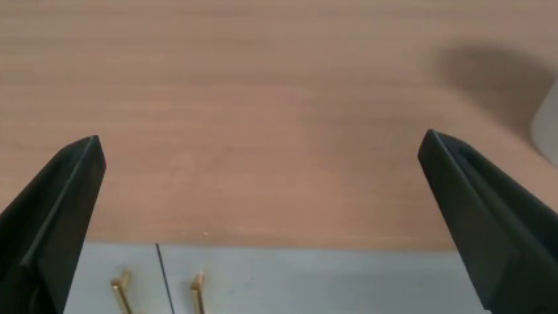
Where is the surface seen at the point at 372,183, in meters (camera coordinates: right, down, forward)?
(0.091, 0.026, 0.437)

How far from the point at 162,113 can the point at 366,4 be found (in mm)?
462

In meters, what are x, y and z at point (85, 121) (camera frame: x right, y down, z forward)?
(-0.227, -0.042, 0.482)

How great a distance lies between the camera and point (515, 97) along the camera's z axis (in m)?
0.576

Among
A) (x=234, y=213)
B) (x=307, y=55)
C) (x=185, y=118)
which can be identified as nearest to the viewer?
(x=234, y=213)

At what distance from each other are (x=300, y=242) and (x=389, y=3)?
571mm

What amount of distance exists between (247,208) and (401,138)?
203mm

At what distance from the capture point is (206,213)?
0.390m

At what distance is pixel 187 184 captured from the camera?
0.416m

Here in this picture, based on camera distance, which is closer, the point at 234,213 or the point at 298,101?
the point at 234,213

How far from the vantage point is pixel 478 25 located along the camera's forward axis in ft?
2.431

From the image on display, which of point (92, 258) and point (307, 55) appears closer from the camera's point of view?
point (92, 258)

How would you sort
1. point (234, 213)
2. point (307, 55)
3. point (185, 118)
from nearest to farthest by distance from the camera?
point (234, 213), point (185, 118), point (307, 55)

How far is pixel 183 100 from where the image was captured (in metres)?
0.527

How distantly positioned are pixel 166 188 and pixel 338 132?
0.672 ft

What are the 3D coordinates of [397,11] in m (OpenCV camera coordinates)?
(0.201, -0.251, 0.772)

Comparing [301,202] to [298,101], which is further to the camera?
[298,101]

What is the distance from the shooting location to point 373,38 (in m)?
0.685

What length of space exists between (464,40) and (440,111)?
0.712 feet

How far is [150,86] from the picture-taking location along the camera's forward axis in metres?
0.546

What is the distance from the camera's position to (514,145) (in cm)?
50.0

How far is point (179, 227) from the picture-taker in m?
0.374

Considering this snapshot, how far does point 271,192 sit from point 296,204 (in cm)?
2.7
